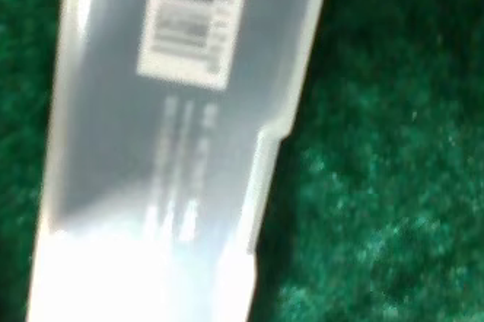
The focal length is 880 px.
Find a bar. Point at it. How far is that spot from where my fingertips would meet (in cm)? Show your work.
Where the fingertips would meet: at (238, 307), depth ≈ 12.0 cm
Bar: at (185, 91), depth ≈ 12.7 cm
Forward = object depth − fingertip depth = 12.7 − 12.0 = 0.7 cm
Right of the fingertips ≈ -0.7 cm
Down from the fingertips ≈ -2.9 cm
Total distance = √(forward² + right² + down²) = √(0.7² + (-0.7)² + (-2.9)²) = 3.1 cm
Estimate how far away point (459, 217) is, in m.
0.151
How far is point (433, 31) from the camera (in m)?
0.137
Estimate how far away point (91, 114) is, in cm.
12.9
